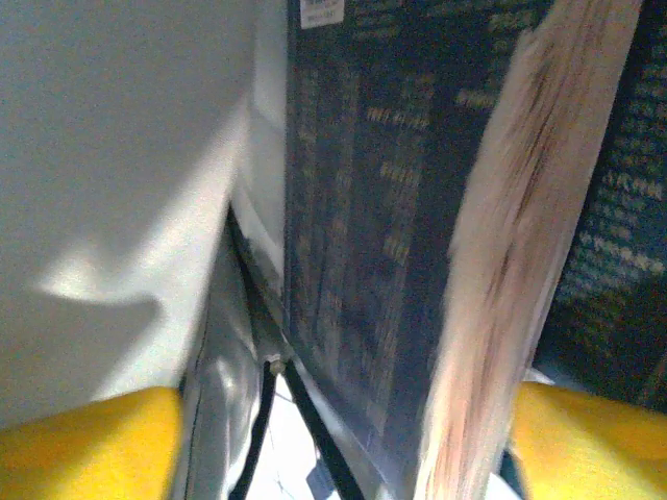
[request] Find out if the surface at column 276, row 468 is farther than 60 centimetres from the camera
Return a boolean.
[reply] false
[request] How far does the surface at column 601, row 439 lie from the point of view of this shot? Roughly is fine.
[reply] Its depth is about 6 centimetres.
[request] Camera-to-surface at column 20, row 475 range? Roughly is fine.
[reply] Its depth is about 6 centimetres.
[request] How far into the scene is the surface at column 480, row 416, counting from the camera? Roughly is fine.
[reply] Somewhere near 10 centimetres.
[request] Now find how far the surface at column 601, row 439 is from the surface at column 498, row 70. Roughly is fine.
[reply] About 6 centimetres.
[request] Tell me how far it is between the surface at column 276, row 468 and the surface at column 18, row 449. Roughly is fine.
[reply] About 38 centimetres.
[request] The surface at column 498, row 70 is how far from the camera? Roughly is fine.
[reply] 7 centimetres, roughly.
